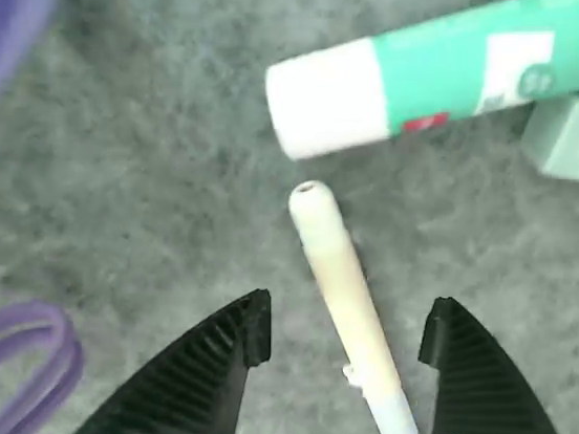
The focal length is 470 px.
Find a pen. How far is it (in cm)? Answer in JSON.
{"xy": [347, 282], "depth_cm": 12.6}
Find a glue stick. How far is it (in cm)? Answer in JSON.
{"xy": [436, 78], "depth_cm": 8.6}
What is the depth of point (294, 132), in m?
0.091
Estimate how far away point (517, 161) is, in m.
0.113
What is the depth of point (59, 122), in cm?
11.3
